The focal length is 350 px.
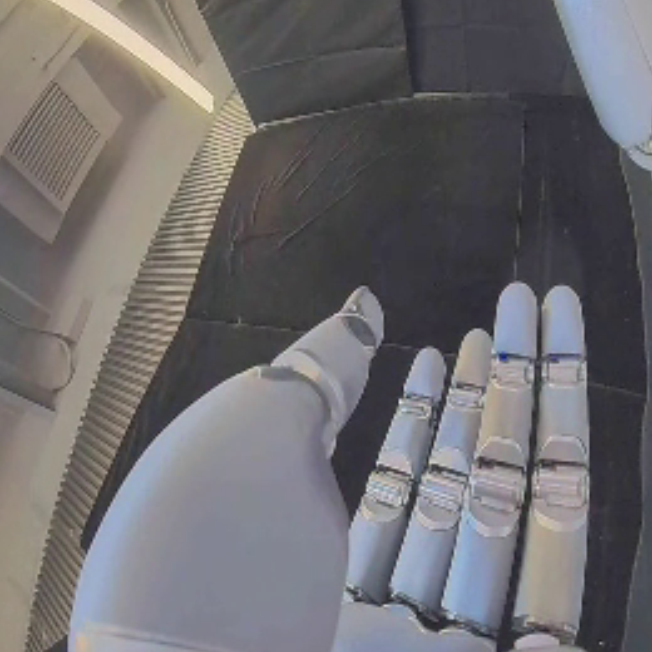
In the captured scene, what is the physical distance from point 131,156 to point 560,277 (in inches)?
92.23

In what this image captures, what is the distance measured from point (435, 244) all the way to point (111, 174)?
2.076m

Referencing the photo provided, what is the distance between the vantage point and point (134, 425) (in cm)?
99.1

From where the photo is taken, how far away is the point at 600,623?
40.5 cm

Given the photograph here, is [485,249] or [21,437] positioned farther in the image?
[21,437]

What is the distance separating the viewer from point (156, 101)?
221.4cm

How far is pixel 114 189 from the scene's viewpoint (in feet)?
6.120

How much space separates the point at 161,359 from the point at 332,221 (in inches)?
26.03

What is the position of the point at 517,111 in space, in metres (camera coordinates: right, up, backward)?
(0.623, 0.590, -0.976)

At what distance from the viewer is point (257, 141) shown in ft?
4.592

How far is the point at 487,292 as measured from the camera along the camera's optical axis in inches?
29.59

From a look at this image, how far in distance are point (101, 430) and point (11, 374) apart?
87.7 centimetres

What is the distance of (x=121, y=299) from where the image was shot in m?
1.476

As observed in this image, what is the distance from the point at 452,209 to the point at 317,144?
1.879 feet

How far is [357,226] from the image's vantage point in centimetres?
97.3

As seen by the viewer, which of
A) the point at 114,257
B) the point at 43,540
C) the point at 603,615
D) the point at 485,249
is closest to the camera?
the point at 603,615

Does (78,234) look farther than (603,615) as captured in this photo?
Yes

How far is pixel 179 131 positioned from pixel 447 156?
168.8 centimetres

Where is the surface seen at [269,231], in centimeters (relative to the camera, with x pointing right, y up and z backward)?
(-18.3, 25.0, -111.2)

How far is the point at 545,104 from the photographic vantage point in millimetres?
957

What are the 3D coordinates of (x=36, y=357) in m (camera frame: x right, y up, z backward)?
(-1.596, -0.067, -1.487)

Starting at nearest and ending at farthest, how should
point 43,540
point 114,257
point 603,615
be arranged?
point 603,615
point 43,540
point 114,257

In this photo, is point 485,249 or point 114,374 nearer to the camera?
point 485,249
